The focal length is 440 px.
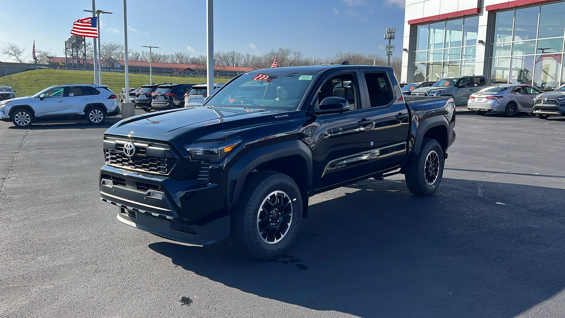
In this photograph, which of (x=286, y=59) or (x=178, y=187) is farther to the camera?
(x=286, y=59)

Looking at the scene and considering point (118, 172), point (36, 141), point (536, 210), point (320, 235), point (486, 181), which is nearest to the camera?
point (118, 172)

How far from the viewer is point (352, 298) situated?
3.59 m

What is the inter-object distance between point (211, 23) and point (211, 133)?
8861 millimetres

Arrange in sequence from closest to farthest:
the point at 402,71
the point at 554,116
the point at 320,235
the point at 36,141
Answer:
the point at 320,235, the point at 36,141, the point at 554,116, the point at 402,71

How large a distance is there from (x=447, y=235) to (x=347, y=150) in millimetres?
1507

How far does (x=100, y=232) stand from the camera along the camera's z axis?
5.15 m

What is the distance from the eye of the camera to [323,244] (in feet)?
15.7

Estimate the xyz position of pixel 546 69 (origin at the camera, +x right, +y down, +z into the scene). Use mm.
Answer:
(16532, -5614, 27641)

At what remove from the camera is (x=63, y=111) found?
17.9 metres

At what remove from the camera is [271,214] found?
432 cm

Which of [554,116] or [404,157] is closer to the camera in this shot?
[404,157]

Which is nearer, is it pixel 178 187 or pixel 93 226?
pixel 178 187

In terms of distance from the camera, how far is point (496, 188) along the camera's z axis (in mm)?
7238

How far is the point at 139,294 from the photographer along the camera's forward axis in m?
3.64

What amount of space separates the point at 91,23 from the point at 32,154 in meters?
18.7

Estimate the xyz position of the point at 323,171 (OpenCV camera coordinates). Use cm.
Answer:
(45, 14, 487)

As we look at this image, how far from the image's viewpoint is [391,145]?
5887 millimetres

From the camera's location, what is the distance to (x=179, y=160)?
3797 millimetres

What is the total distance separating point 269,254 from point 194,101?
1267cm

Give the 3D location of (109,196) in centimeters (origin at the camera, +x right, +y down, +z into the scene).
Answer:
(-170, 37, 434)

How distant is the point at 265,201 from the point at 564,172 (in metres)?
7.15

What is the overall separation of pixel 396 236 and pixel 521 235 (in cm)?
144
